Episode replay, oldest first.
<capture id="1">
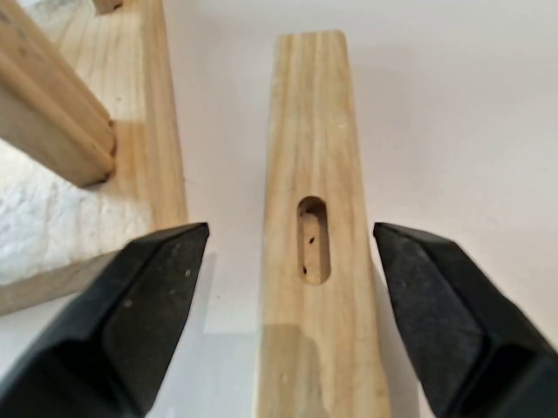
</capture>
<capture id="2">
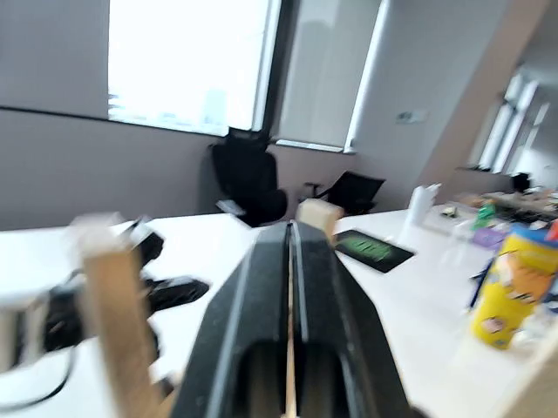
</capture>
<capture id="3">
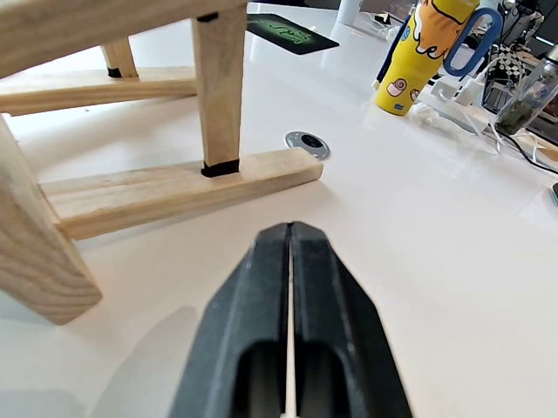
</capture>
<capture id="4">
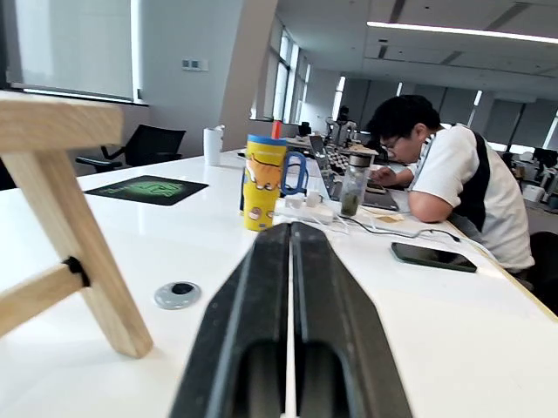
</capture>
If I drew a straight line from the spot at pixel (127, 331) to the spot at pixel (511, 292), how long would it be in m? approximately 0.597 m
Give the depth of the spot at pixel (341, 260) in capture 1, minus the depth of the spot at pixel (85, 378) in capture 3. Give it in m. -0.035 m
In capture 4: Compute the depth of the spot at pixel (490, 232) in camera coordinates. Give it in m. approximately 0.882 m
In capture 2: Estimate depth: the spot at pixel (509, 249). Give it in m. approximately 0.451 m
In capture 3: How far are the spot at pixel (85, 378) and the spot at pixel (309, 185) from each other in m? approximately 0.222 m
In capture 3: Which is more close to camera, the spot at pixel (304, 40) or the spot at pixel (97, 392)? the spot at pixel (97, 392)
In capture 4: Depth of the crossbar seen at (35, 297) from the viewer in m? approximately 0.172 m
